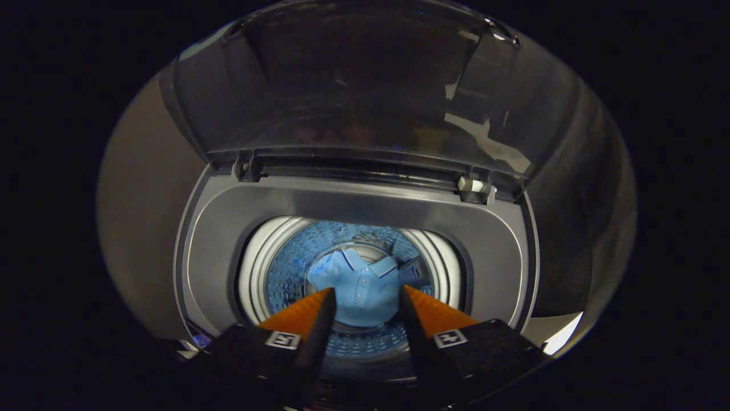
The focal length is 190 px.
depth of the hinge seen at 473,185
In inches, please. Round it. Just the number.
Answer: 6
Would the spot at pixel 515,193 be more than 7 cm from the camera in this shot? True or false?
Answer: True
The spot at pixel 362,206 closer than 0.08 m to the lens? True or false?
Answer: False
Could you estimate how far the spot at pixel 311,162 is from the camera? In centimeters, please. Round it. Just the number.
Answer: 16
